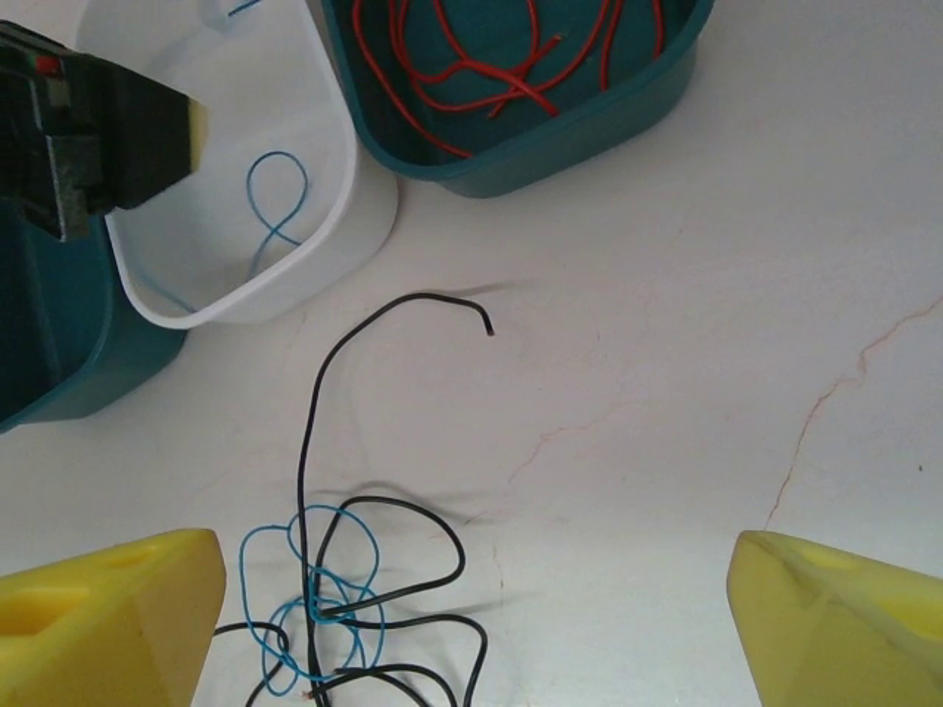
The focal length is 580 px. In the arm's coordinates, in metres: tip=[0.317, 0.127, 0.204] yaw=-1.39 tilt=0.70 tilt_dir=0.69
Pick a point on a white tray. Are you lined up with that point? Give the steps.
White tray: at (254, 65)
Going straight down, the gripper lands at: (629, 475)
Gap right in the picture ~ -0.232 m
Gap up in the picture ~ 0.260 m
Picture right, in the arm's axes = (cos(yaw), sin(yaw)) = (cos(-1.39), sin(-1.39)) = (0.180, -0.984)
Picture up, in the arm's axes = (-sin(yaw), cos(yaw)) = (0.984, 0.180)
Move = gap right * picture right + gap up * picture up = -0.232 * (0.180, -0.984) + 0.260 * (0.984, 0.180) = (0.214, 0.275) m
Goal = tip + move = (0.317, 0.127) + (0.214, 0.275) = (0.531, 0.402) m
Length of the move = sqrt(0.214**2 + 0.275**2) = 0.348 m
Lined up (within 0.02 m)? 0.348 >= 0.02, so no
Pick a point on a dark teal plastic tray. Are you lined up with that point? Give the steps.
Dark teal plastic tray: at (522, 146)
Going straight down, the gripper lands at: (629, 475)
Gap right in the picture ~ -0.030 m
Gap up in the picture ~ 0.137 m
Picture right, in the arm's axes = (cos(yaw), sin(yaw)) = (cos(-1.39), sin(-1.39)) = (0.180, -0.984)
Picture up, in the arm's axes = (-sin(yaw), cos(yaw)) = (0.984, 0.180)
Move = gap right * picture right + gap up * picture up = -0.030 * (0.180, -0.984) + 0.137 * (0.984, 0.180) = (0.129, 0.054) m
Goal = tip + move = (0.317, 0.127) + (0.129, 0.054) = (0.446, 0.181) m
Length of the move = sqrt(0.129**2 + 0.054**2) = 0.140 m
Lined up (within 0.02 m)? 0.140 >= 0.02, so no
